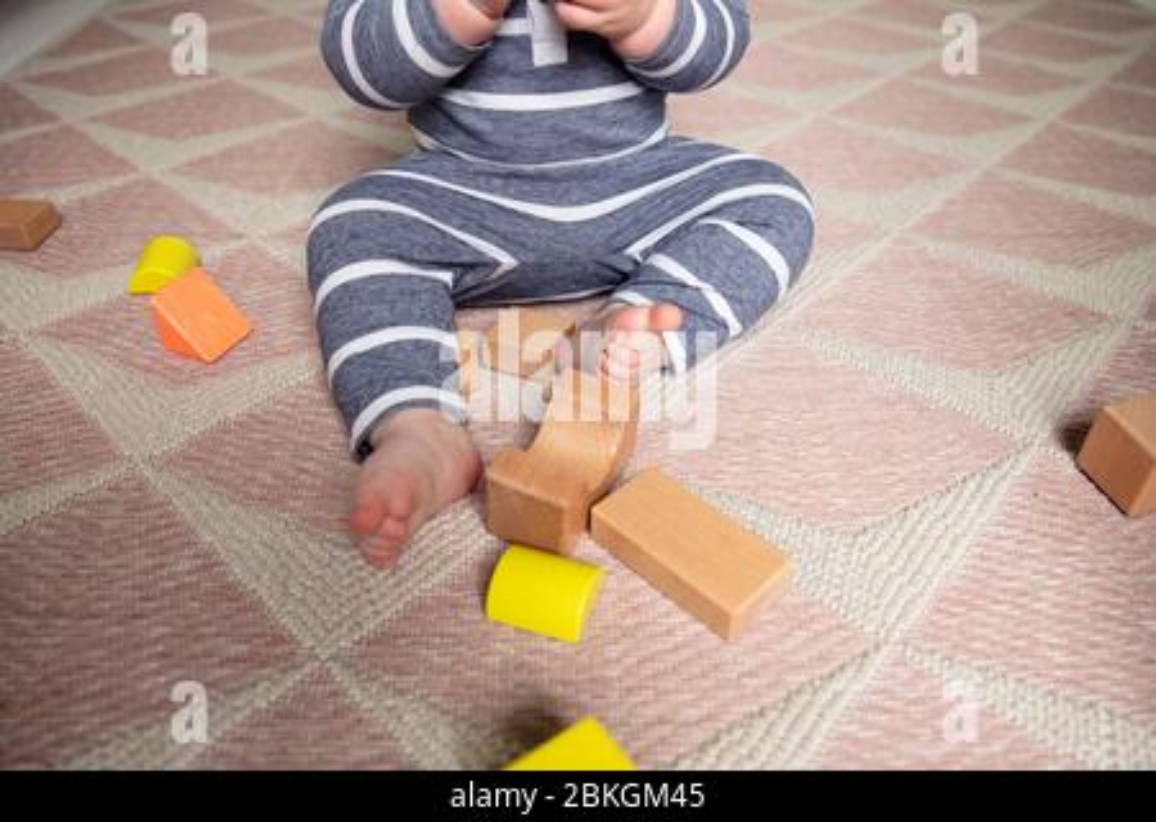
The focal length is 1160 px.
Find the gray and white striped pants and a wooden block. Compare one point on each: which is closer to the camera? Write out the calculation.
Gray and white striped pants: at (540, 255), depth ≈ 67.4 cm
Wooden block: at (689, 550), depth ≈ 49.6 cm
Depths: 49.6 < 67.4
Closer to the camera: wooden block
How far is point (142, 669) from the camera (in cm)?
47.2
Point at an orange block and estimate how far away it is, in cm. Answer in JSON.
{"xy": [199, 317], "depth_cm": 64.6}
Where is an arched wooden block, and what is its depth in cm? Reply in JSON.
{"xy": [563, 463], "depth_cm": 52.4}
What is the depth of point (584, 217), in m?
0.676
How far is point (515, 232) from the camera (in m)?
0.671
